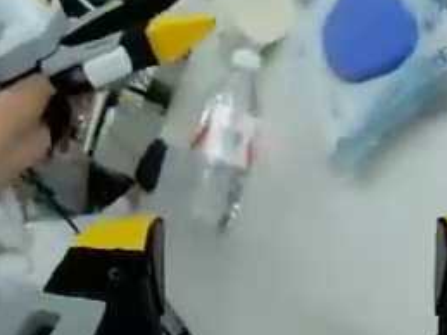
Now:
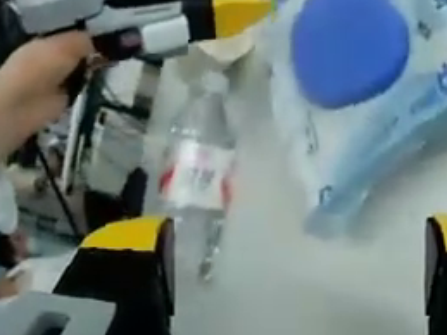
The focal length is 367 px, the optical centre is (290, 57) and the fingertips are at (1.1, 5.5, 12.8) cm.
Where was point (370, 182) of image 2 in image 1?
[378, 134]
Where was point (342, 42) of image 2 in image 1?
[365, 32]
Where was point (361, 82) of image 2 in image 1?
[376, 63]
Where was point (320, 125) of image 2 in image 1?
[341, 94]
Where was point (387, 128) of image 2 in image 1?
[393, 97]
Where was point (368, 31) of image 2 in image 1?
[386, 25]
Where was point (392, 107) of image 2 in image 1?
[398, 82]
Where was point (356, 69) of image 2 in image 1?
[374, 53]
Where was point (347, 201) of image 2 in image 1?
[360, 145]
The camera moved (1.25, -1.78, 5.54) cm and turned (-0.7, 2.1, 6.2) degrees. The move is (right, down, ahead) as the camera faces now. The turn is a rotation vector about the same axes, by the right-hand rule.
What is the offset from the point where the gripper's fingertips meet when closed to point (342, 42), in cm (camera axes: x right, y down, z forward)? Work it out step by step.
Match in image 1: (365, 32)
Lens distortion: small
Without the rotation = (365, 32) rotated by (0.7, -2.1, -6.2) degrees = (348, 20)
Parallax in y = 20 − 42 = -22 px
Pixels from centre = 20 − 57 = -37 px
Depth = (focal length × move down − pixels from centre × move ahead) ÷ parallax = (367 × (-1.78) − (-37) × 5.54) ÷ (-22) = (-653.26 − (-204.98)) ÷ (-22) = -448.28 ÷ (-22) = 20.4 cm
Right of the camera = (x − centre x) × depth ÷ focal length = (342 − 290) × 20.4 ÷ 367 = 2.9 cm
Down from the camera = (y − centre y) × depth ÷ focal length = (42 − 57) × 20.4 ÷ 367 = -0.8 cm
Offset = (right, down, depth) − fingertips = (2.9, -0.8, 20.4) − (1.1, 5.5, 12.8) = (1.8, -6.3, 7.6) cm
Would the fingertips close on that exact spot? no
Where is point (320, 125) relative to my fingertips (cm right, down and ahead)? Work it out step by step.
Match in image 1: (341, 94)
Lens distortion: small
Without the rotation = (341, 94) rotated by (0.7, -2.1, -6.2) degrees = (331, 84)
Parallax in y = 84 − 125 = -41 px
Pixels from centre = 84 − 57 = 27 px
Depth = (focal length × move down − pixels from centre × move ahead) ÷ parallax = (367 × (-1.78) − 27 × 5.54) ÷ (-41) = (-653.26 − 149.58) ÷ (-41) = -802.84 ÷ (-41) = 19.6 cm
Right of the camera = (x − centre x) × depth ÷ focal length = (320 − 290) × 19.6 ÷ 367 = 1.6 cm
Down from the camera = (y − centre y) × depth ÷ focal length = (125 − 57) × 19.6 ÷ 367 = 3.6 cm
Offset = (right, down, depth) − fingertips = (1.6, 3.6, 19.6) − (1.1, 5.5, 12.8) = (0.5, -1.9, 6.8) cm
Would the fingertips close on that exact spot? no
